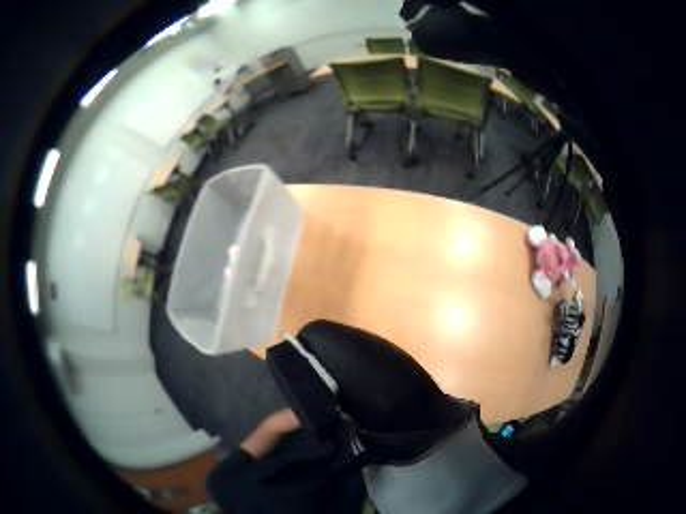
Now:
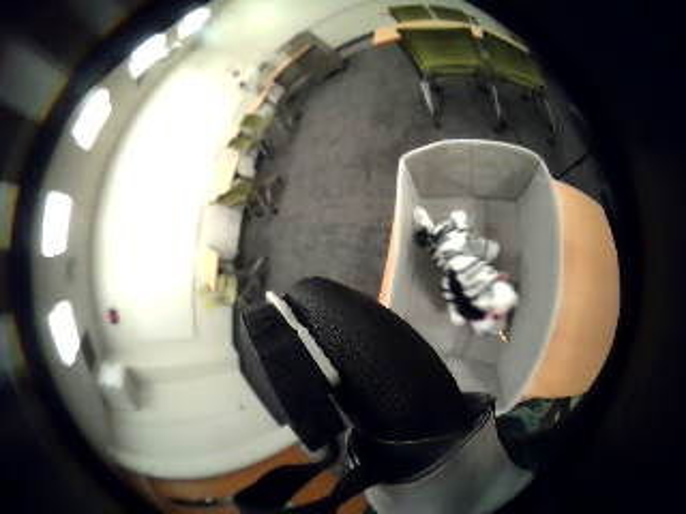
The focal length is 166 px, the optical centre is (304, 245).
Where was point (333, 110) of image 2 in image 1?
[278, 128]
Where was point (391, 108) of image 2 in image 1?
[325, 135]
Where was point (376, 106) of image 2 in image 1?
[314, 131]
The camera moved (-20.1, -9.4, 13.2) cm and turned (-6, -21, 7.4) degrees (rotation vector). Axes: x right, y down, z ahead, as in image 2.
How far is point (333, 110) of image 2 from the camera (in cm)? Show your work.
Same point in image 1: (278, 128)
Lens distortion: too large to triangulate
Depth by eye: about 150.6 cm
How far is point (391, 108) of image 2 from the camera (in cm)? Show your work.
Same point in image 1: (325, 135)
Lens distortion: too large to triangulate
Depth by eye: about 103.8 cm
